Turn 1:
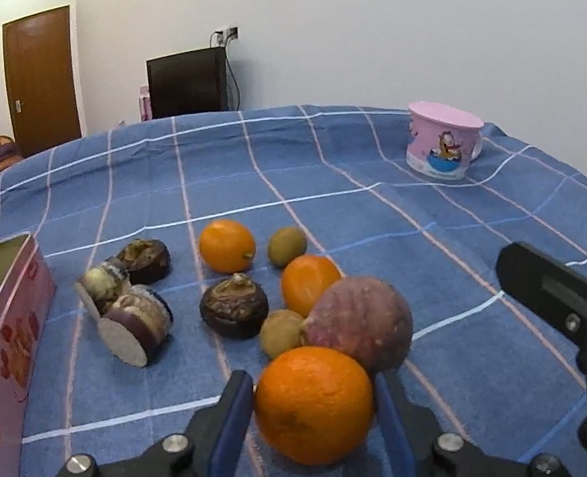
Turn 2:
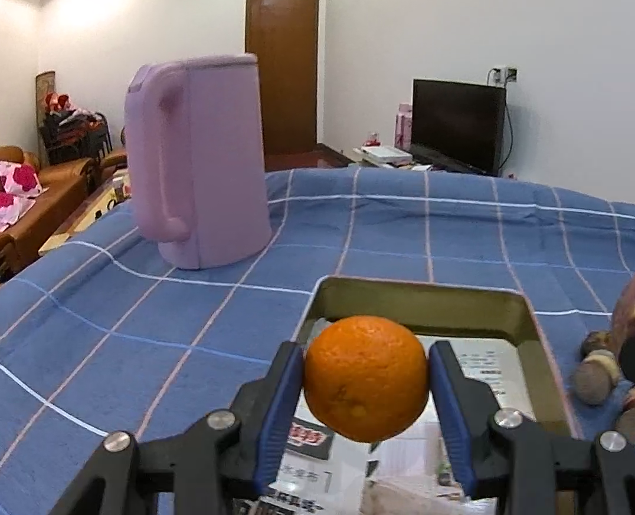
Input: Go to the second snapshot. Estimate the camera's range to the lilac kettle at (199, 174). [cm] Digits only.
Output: 32.9
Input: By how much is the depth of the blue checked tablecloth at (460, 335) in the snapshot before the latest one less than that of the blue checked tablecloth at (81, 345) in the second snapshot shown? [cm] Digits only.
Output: 7.7
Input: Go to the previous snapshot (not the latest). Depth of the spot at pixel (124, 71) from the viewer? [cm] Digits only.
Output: 239.2
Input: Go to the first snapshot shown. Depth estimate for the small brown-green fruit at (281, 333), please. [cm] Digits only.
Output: 15.1
